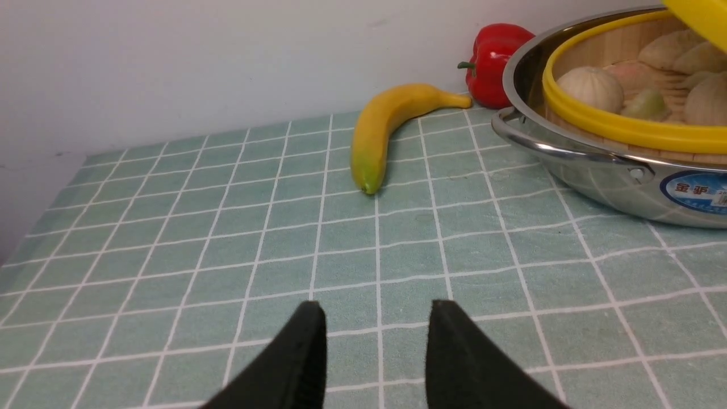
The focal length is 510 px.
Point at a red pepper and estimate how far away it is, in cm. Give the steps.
Location: (503, 37)
Endpoints: (478, 102), (505, 23)
Size in the image = sqrt((505 - 478)^2 + (102 - 23)^2) = 83 px
Actual size: about 7.7 cm
Depth = focal length * actual size / size in the image = 510 * 7.7 / 83 = 47.3 cm
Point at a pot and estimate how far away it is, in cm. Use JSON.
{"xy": [660, 189], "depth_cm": 31.0}
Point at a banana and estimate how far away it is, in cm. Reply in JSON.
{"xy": [407, 101], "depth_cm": 50.1}
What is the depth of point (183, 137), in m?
0.563
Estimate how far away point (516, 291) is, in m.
0.322
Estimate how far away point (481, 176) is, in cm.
42.3
